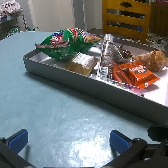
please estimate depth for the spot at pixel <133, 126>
The spot at pixel <133, 126> lies at roughly 6.7 in from the camera.
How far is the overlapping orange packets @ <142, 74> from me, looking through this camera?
The depth of the overlapping orange packets @ <142, 74> is 8.4 in.
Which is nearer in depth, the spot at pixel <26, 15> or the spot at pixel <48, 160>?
Of the spot at pixel <26, 15> and the spot at pixel <48, 160>, the one in front from the camera's view is the spot at pixel <48, 160>.
